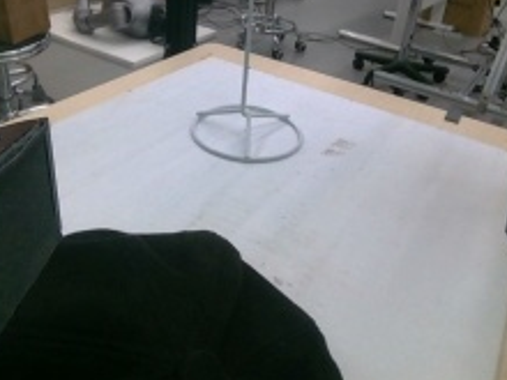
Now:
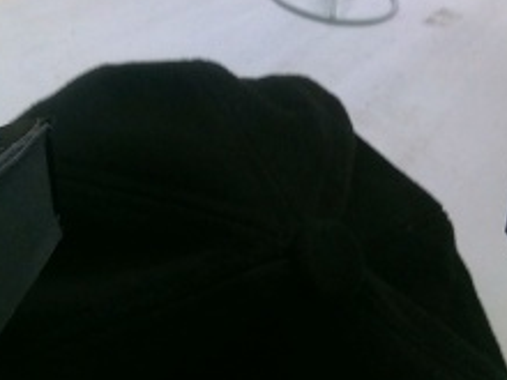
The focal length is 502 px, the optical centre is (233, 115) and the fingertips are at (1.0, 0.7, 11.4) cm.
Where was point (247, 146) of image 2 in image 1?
[152, 306]
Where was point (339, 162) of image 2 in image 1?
[220, 303]
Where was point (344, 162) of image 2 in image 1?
[224, 302]
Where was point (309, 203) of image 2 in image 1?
[193, 343]
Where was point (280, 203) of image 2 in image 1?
[172, 346]
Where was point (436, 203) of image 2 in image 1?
[310, 320]
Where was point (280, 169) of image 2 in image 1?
[173, 320]
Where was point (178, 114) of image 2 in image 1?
[105, 286]
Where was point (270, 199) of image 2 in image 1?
[166, 344]
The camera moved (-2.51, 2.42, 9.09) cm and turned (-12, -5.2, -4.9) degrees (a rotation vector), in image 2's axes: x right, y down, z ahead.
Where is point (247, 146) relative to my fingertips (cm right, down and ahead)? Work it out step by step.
Same point in image 1: (152, 306)
Lens distortion: small
Without the rotation = (152, 306) rotated by (12, 5.2, 4.9) degrees = (191, 187)
Parallax in x = 191 - 247 = -56 px
Pixels from centre = 191 - 233 = -42 px
Depth = (focal length * move right - pixels from centre * move ahead) / parallax = (502 * (-2.51) - (-42) * 9.09) / (-56) = (-1260.02 - (-381.78)) / (-56) = -878.24 / (-56) = 15.7 cm
Right of the camera = (x - centre x) * depth / focal length = (247 - 233) * 15.7 / 502 = 0.4 cm
Down from the camera = (y - centre y) * depth / focal length = (146 - 115) * 15.7 / 502 = 1.0 cm
Offset = (right, down, depth) - fingertips = (0.4, 1.0, 15.7) - (1.0, 0.7, 11.4) = (-0.6, 0.3, 4.3) cm
Would closing now pinch that exact spot? no
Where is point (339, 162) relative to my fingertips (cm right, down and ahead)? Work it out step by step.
Same point in image 1: (220, 303)
Lens distortion: small
Without the rotation = (220, 303) rotated by (12, 5.2, 4.9) degrees = (254, 191)
Parallax in x = 254 - 339 = -85 px
Pixels from centre = 254 - 233 = 21 px
Depth = (focal length * move right - pixels from centre * move ahead) / parallax = (502 * (-2.51) - 21 * 9.09) / (-85) = (-1260.02 - 190.89) / (-85) = -1450.91 / (-85) = 17.1 cm
Right of the camera = (x - centre x) * depth / focal length = (339 - 233) * 17.1 / 502 = 3.6 cm
Down from the camera = (y - centre y) * depth / focal length = (162 - 115) * 17.1 / 502 = 1.6 cm
Offset = (right, down, depth) - fingertips = (3.6, 1.6, 17.1) - (1.0, 0.7, 11.4) = (2.6, 0.9, 5.7) cm
Would closing now pinch that exact spot? no
